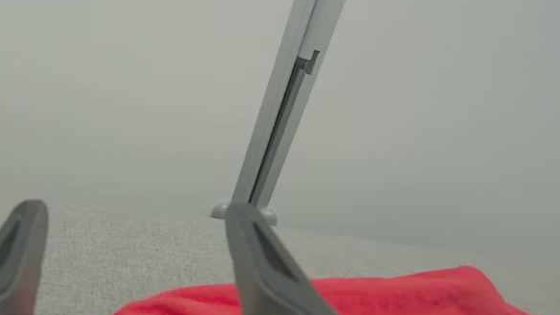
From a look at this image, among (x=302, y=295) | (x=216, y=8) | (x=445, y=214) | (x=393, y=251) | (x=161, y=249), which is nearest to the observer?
(x=302, y=295)

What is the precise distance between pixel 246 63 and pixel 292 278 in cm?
64.0

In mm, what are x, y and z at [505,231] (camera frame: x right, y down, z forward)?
(401, 138, 983)

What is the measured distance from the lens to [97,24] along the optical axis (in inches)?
24.13

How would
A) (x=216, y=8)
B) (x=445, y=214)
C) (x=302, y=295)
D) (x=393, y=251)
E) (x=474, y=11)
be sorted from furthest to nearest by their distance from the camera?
1. (x=445, y=214)
2. (x=474, y=11)
3. (x=216, y=8)
4. (x=393, y=251)
5. (x=302, y=295)

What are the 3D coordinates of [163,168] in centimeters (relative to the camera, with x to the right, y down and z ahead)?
(-17.9, 1.5, 72.5)

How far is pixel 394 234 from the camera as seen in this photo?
916mm

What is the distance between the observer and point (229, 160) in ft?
2.480

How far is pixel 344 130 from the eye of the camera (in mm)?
803

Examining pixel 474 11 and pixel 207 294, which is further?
pixel 474 11

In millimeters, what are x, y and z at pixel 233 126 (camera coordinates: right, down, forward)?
(-70, -48, 736)

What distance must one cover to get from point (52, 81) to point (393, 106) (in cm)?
52.2

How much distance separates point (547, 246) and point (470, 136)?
318 mm

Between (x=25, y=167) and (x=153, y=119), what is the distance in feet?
0.696

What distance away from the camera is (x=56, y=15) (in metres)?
0.590

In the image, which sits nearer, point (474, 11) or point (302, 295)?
point (302, 295)

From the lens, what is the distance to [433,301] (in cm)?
31.6

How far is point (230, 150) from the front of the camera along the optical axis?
751 millimetres

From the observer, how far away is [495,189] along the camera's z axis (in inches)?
36.73

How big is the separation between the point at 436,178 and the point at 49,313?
29.27 inches

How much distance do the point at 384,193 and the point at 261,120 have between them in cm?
26.2

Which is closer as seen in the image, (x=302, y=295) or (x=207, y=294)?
(x=302, y=295)

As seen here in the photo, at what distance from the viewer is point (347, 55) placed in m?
0.752
